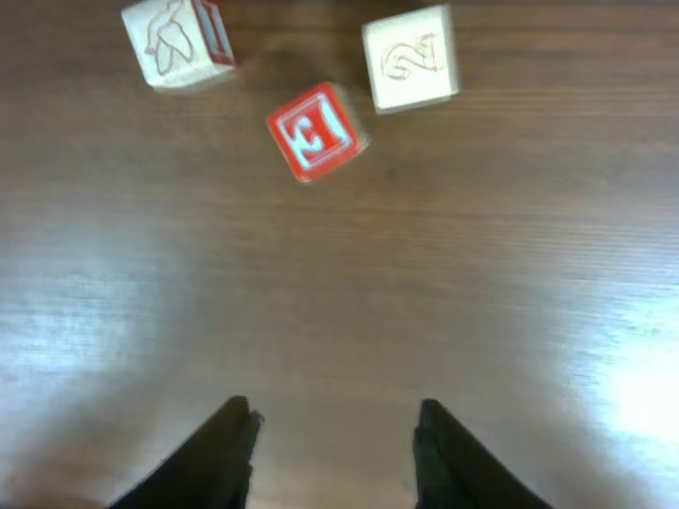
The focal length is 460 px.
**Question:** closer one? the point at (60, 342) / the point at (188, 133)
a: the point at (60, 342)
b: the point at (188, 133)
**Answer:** b

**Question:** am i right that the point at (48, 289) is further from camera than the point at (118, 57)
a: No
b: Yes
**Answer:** b

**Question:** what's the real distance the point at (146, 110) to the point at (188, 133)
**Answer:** 2.5 centimeters

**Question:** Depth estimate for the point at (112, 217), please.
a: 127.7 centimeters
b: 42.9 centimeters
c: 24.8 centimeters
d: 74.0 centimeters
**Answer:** c

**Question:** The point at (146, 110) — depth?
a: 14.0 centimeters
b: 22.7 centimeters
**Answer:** b

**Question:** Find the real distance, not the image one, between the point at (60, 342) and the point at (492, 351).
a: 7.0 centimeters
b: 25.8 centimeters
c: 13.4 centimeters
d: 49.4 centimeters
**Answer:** b

